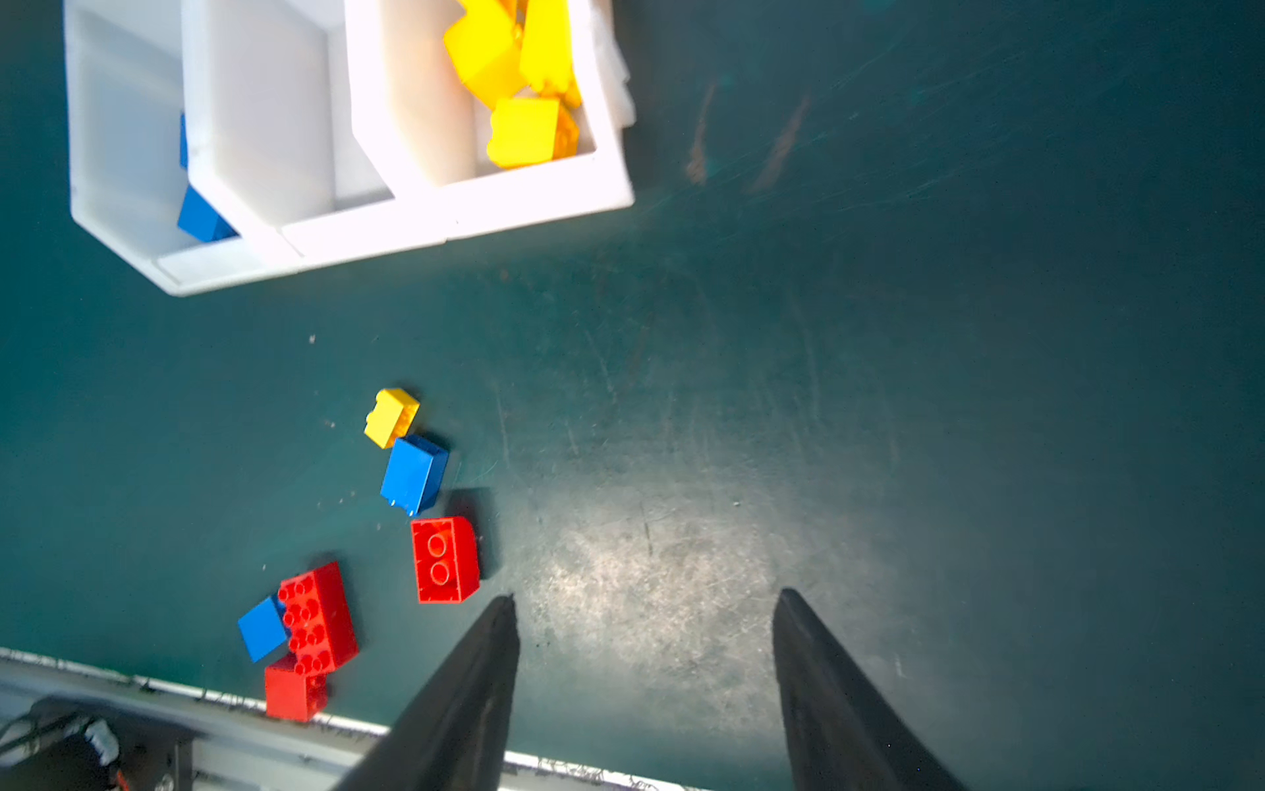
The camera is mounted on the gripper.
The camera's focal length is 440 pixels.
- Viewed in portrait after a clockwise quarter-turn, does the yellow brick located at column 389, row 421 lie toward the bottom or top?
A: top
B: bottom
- A
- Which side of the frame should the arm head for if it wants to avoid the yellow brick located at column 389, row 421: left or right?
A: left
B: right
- B
